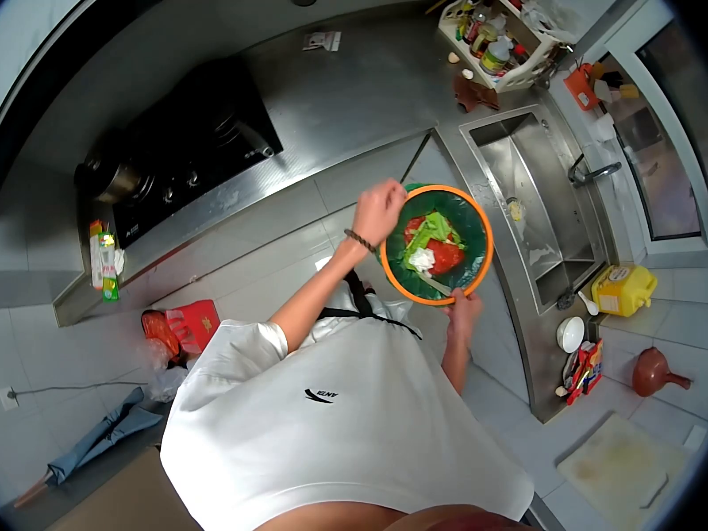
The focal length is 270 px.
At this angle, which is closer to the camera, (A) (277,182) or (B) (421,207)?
(B) (421,207)

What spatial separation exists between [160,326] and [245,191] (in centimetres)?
106.3

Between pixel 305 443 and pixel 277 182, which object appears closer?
pixel 305 443

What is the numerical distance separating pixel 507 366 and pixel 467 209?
0.780 metres

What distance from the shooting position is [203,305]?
4.485 feet

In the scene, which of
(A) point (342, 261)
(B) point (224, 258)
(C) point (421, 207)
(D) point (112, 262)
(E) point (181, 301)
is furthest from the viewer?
(E) point (181, 301)

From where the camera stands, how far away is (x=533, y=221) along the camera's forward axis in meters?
0.943

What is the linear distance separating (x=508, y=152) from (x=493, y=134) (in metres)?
0.184

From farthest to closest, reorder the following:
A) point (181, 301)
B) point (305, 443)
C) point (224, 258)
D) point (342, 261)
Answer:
point (181, 301)
point (224, 258)
point (342, 261)
point (305, 443)

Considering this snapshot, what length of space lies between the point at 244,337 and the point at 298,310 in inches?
4.39

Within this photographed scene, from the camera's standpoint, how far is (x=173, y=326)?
3.932ft

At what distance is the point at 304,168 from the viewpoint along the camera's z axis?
0.746 m

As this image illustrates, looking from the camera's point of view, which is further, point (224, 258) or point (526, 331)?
point (224, 258)

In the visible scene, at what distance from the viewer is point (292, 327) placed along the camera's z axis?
1.446 feet

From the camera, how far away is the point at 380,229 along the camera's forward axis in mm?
446

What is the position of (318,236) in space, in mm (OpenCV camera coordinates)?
(-199, -165, 1531)

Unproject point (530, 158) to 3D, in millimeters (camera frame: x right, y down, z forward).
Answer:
(737, -433, 890)

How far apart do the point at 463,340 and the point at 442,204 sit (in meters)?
0.281

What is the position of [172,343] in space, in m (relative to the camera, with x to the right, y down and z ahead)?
(-0.999, 0.443, 1.230)

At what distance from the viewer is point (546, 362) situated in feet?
2.421

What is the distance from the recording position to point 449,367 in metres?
0.472

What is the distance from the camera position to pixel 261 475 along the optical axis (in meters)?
0.155

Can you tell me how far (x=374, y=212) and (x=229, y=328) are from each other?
0.310 m
